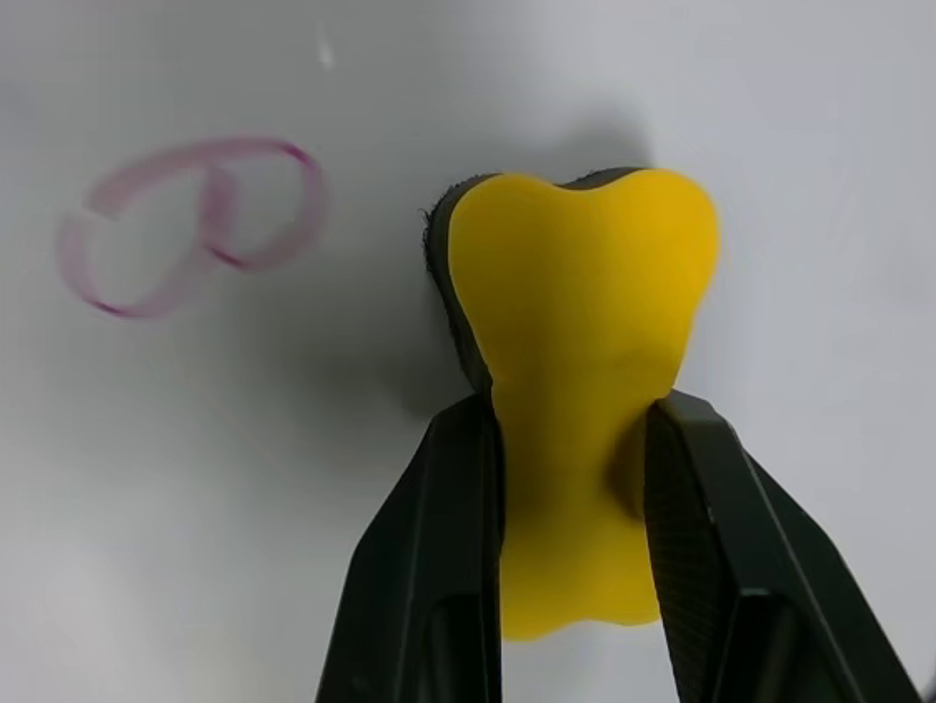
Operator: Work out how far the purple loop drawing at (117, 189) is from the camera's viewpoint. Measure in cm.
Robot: About 8.7 centimetres
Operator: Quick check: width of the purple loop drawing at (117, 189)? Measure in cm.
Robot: About 1.7 centimetres
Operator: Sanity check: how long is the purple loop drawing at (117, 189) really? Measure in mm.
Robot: About 38 millimetres
